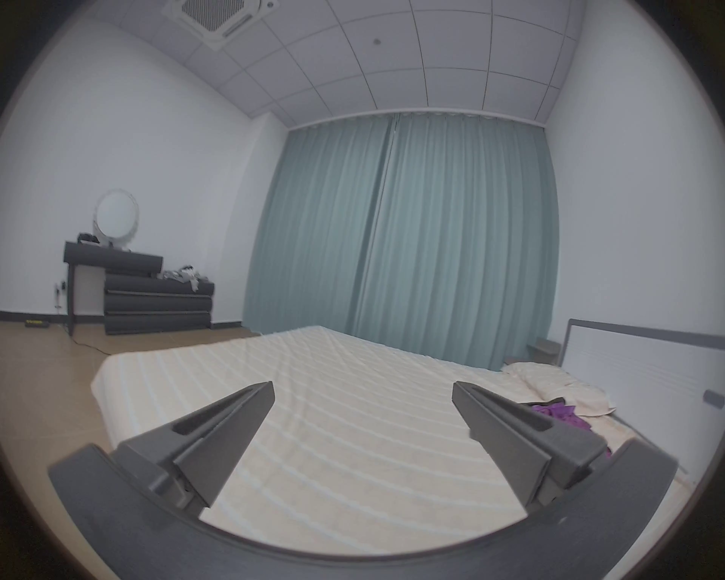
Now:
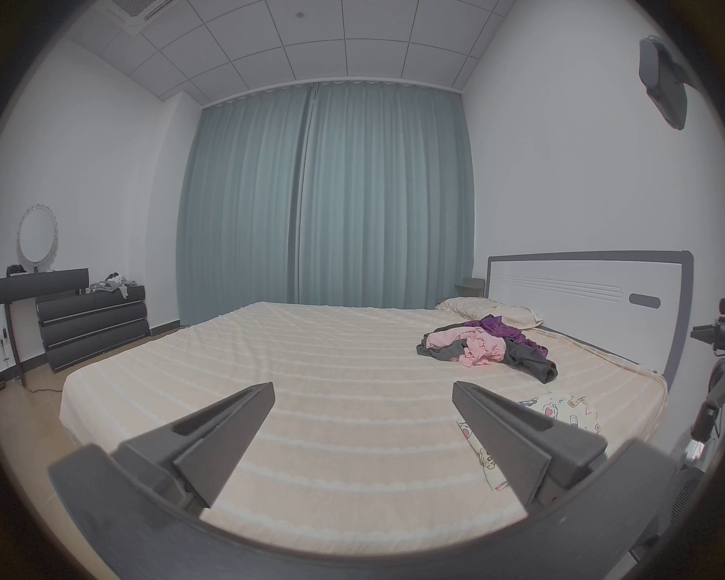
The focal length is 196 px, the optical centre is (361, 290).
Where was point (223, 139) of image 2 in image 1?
[306, 163]
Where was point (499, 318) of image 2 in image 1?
[571, 408]
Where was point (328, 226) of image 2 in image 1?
[399, 262]
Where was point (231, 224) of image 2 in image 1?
[305, 245]
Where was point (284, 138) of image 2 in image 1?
[364, 168]
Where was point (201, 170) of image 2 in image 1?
[283, 190]
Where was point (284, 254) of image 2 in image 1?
[350, 283]
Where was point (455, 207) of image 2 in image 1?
[538, 255]
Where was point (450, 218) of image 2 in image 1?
[531, 268]
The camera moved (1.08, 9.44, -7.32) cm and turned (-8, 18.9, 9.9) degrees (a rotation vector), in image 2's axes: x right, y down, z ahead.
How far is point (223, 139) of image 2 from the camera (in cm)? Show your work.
In image 1: (306, 163)
Lens distortion: too large to triangulate
Depth: about 162.6 cm
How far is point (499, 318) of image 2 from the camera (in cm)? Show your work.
In image 1: (571, 408)
Lens distortion: too large to triangulate
Depth: about 72.7 cm
